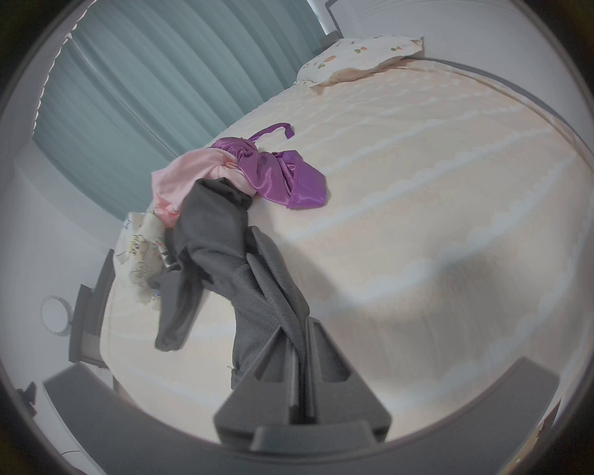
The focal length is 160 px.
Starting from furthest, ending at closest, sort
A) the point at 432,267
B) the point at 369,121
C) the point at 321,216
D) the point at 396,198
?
the point at 369,121
the point at 321,216
the point at 396,198
the point at 432,267

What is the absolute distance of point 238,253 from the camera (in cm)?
13.2

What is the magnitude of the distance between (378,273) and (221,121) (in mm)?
1662

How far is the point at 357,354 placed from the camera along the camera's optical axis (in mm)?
88

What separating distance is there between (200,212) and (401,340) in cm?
20.6

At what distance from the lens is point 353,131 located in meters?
0.208

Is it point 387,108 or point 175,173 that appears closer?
point 175,173

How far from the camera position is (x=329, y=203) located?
16.3 centimetres

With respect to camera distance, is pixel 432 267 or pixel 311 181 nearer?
pixel 432 267

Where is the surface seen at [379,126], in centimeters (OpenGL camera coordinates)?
(12.1, 16.2, -18.9)

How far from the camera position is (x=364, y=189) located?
150 mm

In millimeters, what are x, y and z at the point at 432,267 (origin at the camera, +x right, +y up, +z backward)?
(95, -20, -90)

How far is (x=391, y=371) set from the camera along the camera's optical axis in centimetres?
7.2

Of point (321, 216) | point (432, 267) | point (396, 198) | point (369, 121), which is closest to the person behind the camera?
point (432, 267)

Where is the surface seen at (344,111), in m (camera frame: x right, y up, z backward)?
(0.095, 0.251, -0.260)

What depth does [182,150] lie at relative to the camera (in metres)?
1.263

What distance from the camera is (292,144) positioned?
271 mm

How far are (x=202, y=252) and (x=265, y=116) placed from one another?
2.046ft

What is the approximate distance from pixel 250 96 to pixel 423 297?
63.81 inches

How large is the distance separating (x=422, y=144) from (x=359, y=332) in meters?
0.208

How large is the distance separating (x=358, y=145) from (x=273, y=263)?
0.188 metres

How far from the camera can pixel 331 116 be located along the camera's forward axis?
268 mm

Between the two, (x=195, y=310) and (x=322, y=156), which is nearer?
(x=195, y=310)
